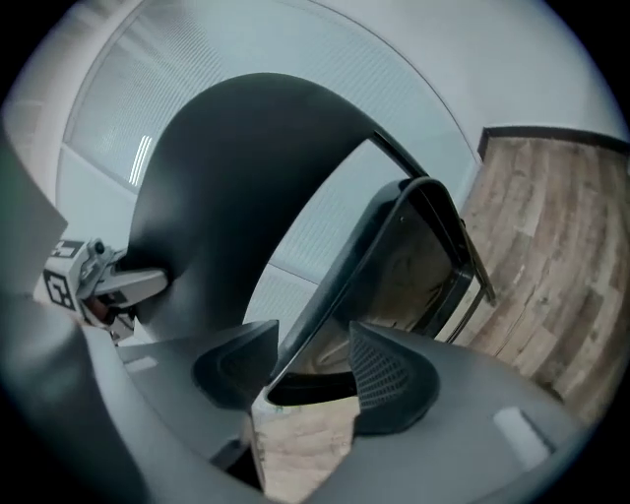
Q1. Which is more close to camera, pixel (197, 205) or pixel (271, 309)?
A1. pixel (197, 205)

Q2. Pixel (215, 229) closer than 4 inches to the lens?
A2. no

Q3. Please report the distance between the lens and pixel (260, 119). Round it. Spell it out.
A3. five inches

